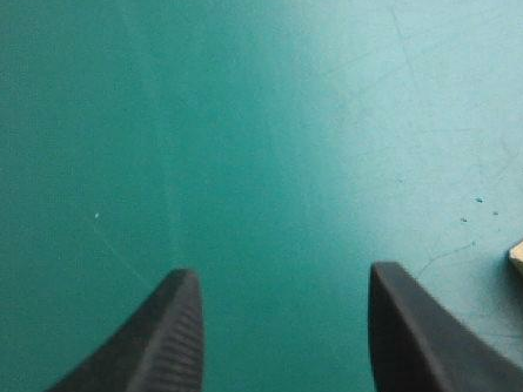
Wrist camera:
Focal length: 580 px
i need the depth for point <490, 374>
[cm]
7.7 cm
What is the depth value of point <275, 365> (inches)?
12.5 in
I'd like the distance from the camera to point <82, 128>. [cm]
35.6 cm
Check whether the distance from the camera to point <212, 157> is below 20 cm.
no
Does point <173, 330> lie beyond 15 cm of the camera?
no
